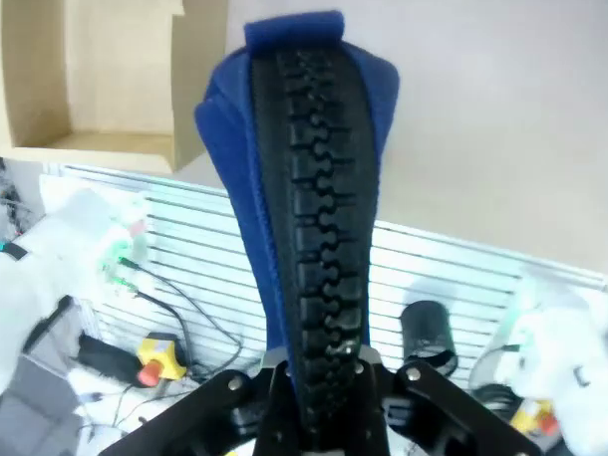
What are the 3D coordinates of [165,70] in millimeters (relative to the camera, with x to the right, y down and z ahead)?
(-120, -138, 277)

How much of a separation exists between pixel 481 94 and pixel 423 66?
52 millimetres

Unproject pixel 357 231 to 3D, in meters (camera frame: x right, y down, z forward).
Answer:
(0.012, 0.001, 0.082)

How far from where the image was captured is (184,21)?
0.19 metres

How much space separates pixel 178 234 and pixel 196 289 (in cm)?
10.5

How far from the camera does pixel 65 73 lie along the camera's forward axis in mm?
284

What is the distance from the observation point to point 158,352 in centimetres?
60.5

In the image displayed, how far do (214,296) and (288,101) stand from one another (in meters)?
0.55

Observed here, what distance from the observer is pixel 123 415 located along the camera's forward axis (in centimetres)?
62.6

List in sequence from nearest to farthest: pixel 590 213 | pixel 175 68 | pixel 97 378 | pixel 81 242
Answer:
pixel 175 68, pixel 590 213, pixel 81 242, pixel 97 378

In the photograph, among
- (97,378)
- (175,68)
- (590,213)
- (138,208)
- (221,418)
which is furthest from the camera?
(97,378)

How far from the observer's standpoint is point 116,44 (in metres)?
0.27

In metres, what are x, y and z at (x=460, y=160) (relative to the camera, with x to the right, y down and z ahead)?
(0.130, -0.056, 0.275)

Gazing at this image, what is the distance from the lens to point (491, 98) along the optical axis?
0.806 ft

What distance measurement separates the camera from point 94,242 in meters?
0.47

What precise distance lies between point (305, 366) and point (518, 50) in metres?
0.28

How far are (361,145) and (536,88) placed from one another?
0.827 feet

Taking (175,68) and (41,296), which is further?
(41,296)

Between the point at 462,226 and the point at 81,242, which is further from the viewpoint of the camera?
the point at 81,242

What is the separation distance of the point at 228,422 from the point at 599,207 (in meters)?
0.36

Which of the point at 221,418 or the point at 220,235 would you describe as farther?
the point at 220,235

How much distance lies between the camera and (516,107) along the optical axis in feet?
0.80

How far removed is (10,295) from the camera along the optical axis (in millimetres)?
327
